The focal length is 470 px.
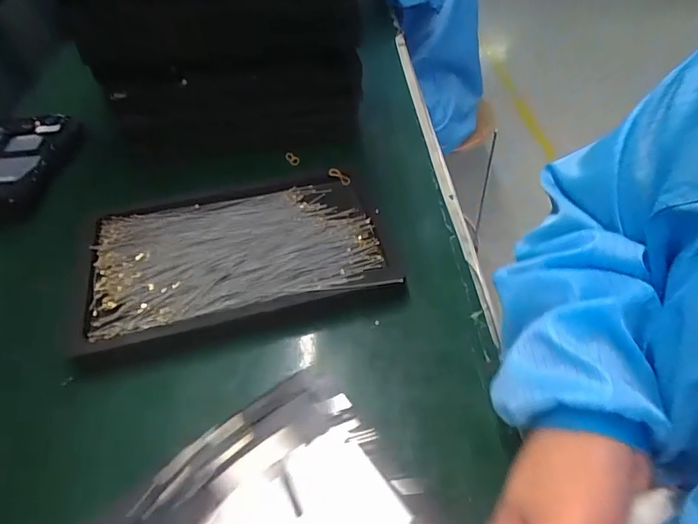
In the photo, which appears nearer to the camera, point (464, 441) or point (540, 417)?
point (540, 417)

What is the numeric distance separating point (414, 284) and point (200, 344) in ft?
0.561

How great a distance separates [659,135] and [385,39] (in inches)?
22.14

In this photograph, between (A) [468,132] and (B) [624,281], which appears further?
(A) [468,132]

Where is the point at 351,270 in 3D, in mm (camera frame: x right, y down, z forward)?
(2, 6, 381)

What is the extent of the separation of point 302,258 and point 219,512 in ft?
0.621

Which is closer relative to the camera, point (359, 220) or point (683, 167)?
point (683, 167)

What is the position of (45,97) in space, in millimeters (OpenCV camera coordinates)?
(-645, -350, 1047)

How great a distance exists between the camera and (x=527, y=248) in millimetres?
295

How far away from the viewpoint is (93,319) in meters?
0.361

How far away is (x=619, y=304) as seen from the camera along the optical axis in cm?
23.0

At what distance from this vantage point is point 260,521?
0.248 metres

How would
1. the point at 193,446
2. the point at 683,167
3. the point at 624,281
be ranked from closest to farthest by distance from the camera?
1. the point at 683,167
2. the point at 624,281
3. the point at 193,446

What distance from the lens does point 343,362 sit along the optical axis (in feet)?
1.112

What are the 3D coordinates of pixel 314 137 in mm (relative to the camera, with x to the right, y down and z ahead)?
(-39, -145, 551)

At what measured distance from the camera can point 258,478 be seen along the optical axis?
10.27 inches

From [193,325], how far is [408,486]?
185 millimetres

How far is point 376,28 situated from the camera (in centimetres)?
69.5

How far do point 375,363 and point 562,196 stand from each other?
170 millimetres

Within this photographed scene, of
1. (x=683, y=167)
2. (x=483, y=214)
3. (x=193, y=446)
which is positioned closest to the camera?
(x=683, y=167)

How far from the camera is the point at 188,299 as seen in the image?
358 mm

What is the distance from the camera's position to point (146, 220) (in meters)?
0.423

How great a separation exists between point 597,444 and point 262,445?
0.579 feet
